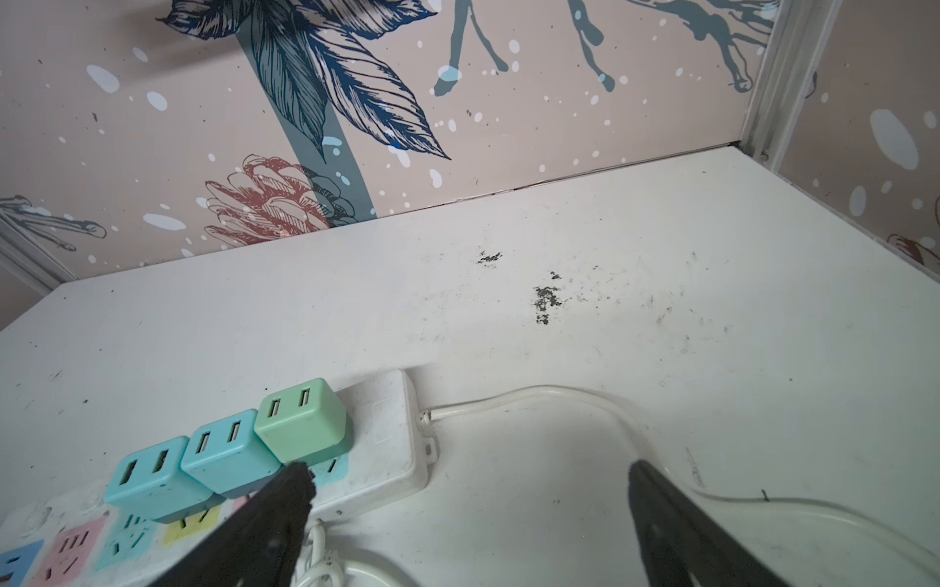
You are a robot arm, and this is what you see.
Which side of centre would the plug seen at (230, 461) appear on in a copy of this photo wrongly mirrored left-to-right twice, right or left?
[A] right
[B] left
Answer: B
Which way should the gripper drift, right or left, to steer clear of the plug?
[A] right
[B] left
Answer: A
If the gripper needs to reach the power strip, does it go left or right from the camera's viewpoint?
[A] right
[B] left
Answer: B
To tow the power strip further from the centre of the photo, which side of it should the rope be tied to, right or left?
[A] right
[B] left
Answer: B
